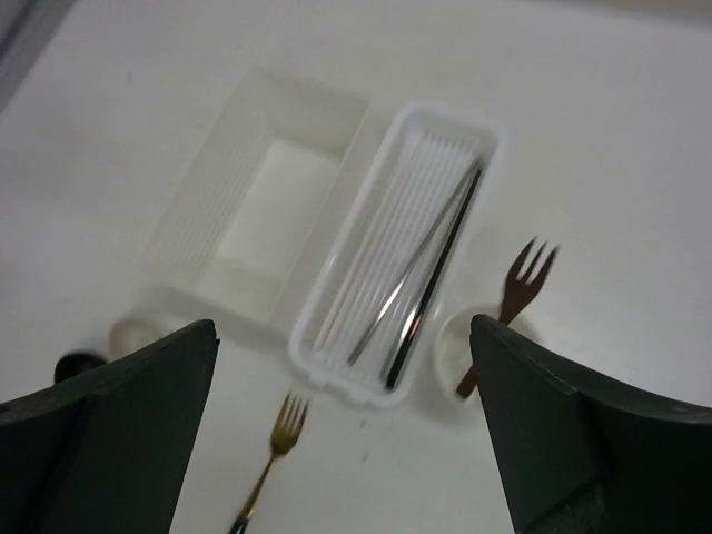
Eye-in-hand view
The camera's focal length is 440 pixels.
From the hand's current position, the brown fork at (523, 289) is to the right.
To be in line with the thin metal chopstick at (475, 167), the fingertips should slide 12.0 cm to the right.
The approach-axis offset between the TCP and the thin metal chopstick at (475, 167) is 26.8 cm.
